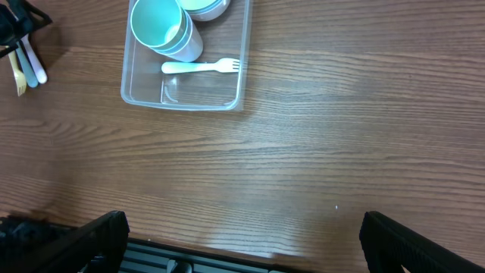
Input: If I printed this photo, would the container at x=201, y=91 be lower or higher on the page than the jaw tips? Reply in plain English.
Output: In the photo, the container at x=201, y=91 appears higher than the jaw tips.
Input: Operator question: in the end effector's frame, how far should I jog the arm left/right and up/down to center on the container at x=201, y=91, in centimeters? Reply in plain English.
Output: The sideways and vertical offset from the gripper's axis to the container at x=201, y=91 is 7.4 centimeters to the left and 4.2 centimeters down.
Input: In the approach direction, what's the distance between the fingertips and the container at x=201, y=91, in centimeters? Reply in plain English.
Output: The remaining forward travel before the fingers are even with the container at x=201, y=91 is 37.1 centimeters.
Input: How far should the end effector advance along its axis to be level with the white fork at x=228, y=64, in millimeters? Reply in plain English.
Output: Ignoring sideways offset, the white fork at x=228, y=64 is ahead of the fingertips along the gripper's pointing direction by 365 millimeters.
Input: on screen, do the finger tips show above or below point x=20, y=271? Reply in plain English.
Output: The finger tips appear above point x=20, y=271 in the photo.
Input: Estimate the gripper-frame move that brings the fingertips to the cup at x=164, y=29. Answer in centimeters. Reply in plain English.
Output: In the tool frame, the offset from the fingertips to the cup at x=164, y=29 is 12.2 centimeters to the left, 6.2 centimeters up and 34.6 centimeters forward.
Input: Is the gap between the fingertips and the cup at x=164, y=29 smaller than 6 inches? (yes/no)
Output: No.
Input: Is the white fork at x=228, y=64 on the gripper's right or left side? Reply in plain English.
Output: To grasp the white fork at x=228, y=64, the jaws have to slide left.
